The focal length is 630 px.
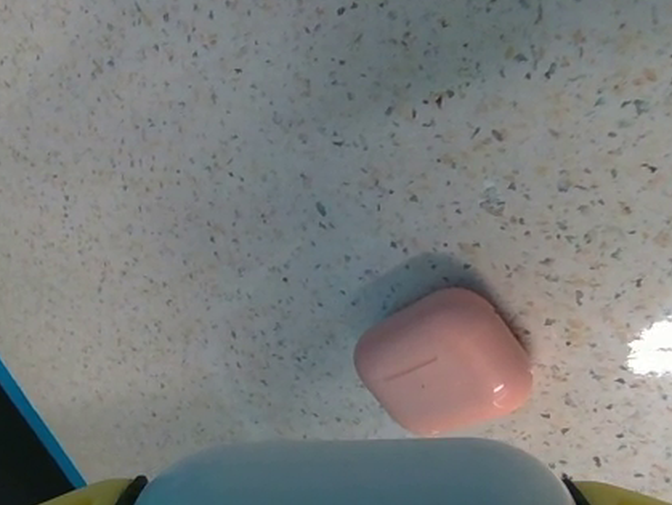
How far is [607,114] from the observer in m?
0.152

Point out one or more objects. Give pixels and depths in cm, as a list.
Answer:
- closed salmon-pink case (441, 358): 19.1 cm

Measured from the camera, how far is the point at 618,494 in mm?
81

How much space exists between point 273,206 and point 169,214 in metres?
0.063

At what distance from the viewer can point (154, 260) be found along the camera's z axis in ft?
0.977

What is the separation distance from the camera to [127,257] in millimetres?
311

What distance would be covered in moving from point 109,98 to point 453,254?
15.7 cm

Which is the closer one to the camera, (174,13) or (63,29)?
(174,13)

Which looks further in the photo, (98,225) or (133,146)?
(98,225)

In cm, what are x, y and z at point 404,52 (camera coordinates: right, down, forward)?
(1.9, -5.5, 17.5)

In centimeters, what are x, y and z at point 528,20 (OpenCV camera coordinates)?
(4.6, -5.6, 15.2)

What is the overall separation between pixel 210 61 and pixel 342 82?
0.054 m

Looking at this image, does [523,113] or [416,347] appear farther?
[416,347]

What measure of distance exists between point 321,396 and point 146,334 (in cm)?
11.7

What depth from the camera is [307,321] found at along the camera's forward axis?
25.3 cm

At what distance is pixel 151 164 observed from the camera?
26.5cm

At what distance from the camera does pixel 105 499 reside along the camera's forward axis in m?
0.082

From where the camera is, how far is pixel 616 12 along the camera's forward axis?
0.141 m
